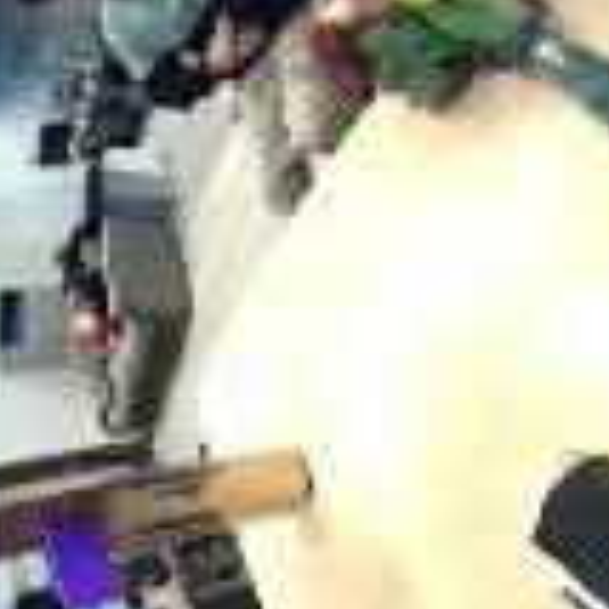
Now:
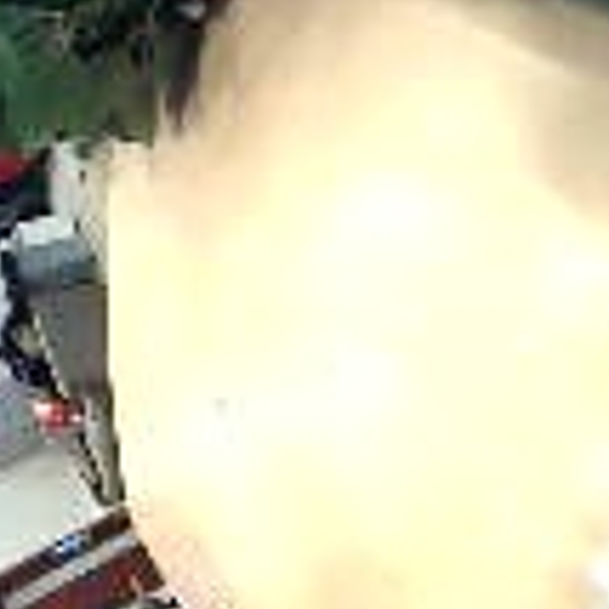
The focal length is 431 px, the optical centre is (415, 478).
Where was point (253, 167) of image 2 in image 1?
[485, 152]
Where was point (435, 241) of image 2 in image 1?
[563, 196]
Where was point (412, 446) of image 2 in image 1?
[532, 270]
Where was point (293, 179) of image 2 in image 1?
[507, 162]
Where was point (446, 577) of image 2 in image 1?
[531, 333]
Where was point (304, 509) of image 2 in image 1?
[448, 316]
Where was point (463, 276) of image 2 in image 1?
[571, 208]
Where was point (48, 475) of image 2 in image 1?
[59, 389]
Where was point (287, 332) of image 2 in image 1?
[479, 223]
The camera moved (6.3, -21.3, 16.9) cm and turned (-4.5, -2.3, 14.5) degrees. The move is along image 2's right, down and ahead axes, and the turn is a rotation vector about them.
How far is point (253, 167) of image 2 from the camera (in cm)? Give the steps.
Same point in image 1: (485, 152)
Lens distortion: too large to triangulate
Depth by eye ≈ 14.6 cm
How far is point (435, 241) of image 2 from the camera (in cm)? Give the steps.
Same point in image 1: (563, 196)
Lens distortion: too large to triangulate
Depth by eye ≈ 11.2 cm
